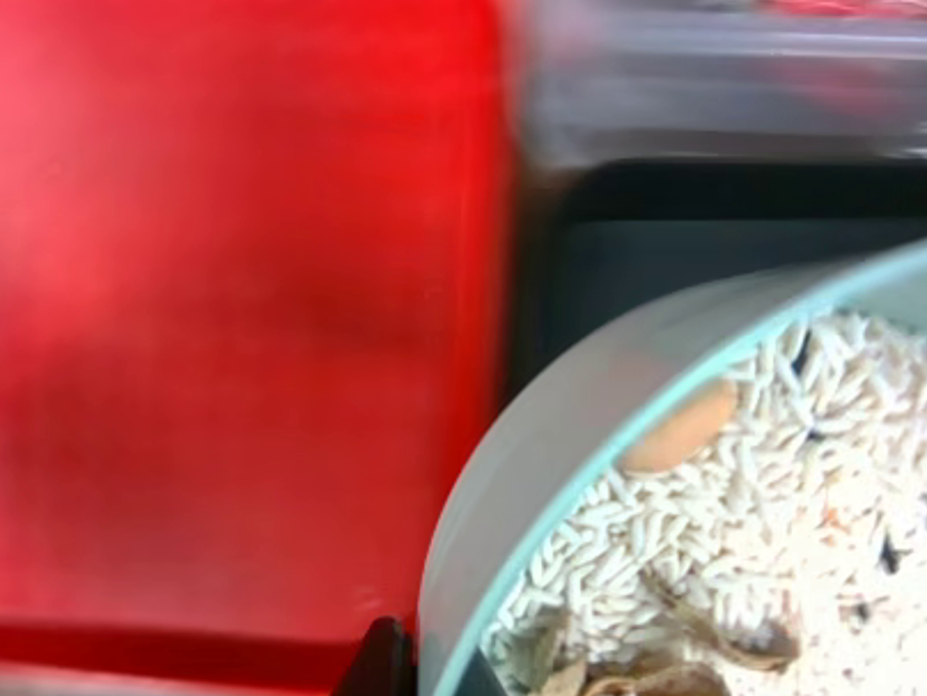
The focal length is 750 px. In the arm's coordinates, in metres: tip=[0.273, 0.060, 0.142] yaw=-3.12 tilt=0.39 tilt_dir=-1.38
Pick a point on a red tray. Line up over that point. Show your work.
Red tray: pixel (95, 276)
Spot straight below the gripper: (451, 463)
Offset right in the image ≈ -0.123 m
Offset up in the image ≈ 0.062 m
Image right, in the arm's axes = (cos(yaw), sin(yaw)) = (cos(-3.12), sin(-3.12)) = (-1.000, -0.022)
Image up, in the arm's axes = (-sin(yaw), cos(yaw)) = (0.022, -1.000)
Move = offset right · image right + offset up · image up = -0.123 · (-1.000, -0.022) + 0.062 · (0.022, -1.000) = (0.124, -0.059) m
Goal = tip + move = (0.273, 0.060) + (0.124, -0.059) = (0.397, 0.001) m
Length of the move = √(0.124² + (-0.059)²) = 0.137 m
Already lined up (within 0.02 m)? 0.137 ≥ 0.02, so no
